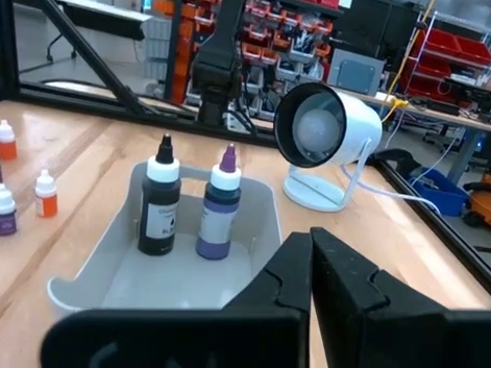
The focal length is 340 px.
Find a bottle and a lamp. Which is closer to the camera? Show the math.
Bottle: at (223, 187), depth ≈ 30.9 cm
Lamp: at (327, 127), depth ≈ 45.3 cm
Depths: 30.9 < 45.3
Closer to the camera: bottle
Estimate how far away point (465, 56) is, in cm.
379.8
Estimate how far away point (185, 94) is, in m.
2.507
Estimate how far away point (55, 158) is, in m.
0.455
